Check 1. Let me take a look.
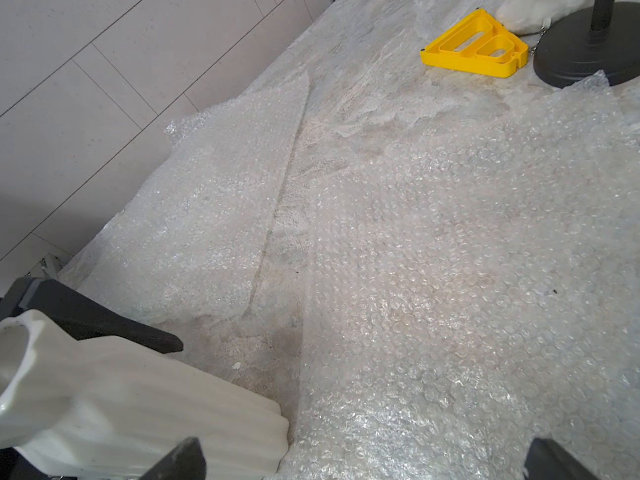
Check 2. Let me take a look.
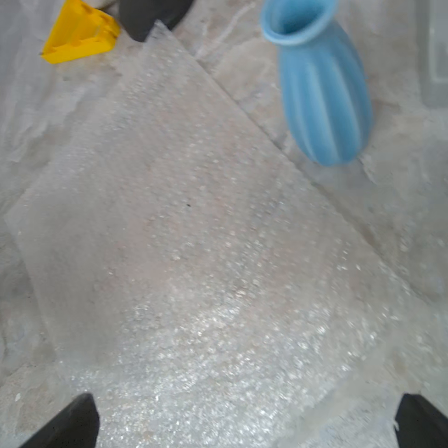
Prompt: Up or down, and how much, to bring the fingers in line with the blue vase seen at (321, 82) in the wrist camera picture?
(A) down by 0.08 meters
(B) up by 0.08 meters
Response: B

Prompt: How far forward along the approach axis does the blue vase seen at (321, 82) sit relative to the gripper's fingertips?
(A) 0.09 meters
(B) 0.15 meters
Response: B

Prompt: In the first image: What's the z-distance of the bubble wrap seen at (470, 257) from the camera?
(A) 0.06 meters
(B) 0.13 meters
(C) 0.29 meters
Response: C

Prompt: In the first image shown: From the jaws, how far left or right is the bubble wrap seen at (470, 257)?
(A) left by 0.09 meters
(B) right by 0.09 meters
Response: B

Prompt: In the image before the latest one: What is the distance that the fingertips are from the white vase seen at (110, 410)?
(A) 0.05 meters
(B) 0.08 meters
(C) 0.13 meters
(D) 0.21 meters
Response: C

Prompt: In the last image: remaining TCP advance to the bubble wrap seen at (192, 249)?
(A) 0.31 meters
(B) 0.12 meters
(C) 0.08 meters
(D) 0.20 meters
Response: D

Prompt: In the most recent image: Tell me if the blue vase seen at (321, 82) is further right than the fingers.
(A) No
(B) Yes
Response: B

